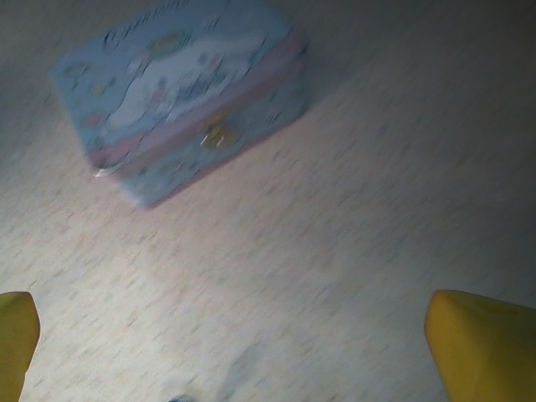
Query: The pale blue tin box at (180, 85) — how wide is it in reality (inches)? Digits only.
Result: 6.8
